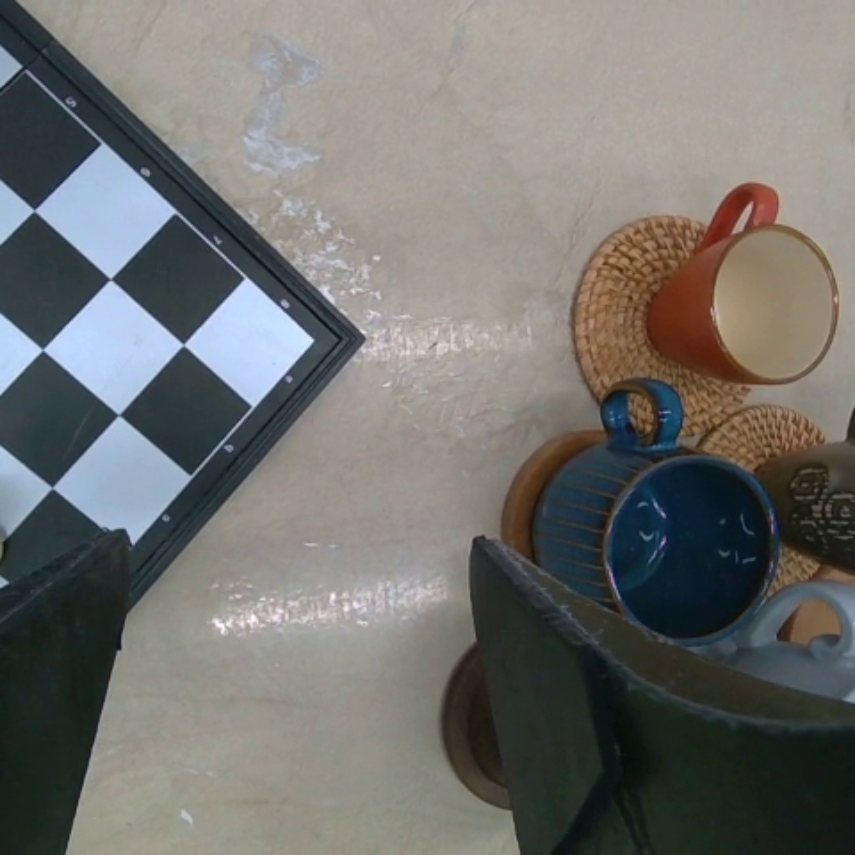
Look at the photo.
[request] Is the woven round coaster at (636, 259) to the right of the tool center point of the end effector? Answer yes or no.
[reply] yes
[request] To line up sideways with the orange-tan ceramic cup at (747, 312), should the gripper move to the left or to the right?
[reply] right
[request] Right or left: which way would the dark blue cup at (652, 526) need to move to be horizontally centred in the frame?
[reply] left
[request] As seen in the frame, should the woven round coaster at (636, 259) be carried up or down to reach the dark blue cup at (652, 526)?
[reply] down
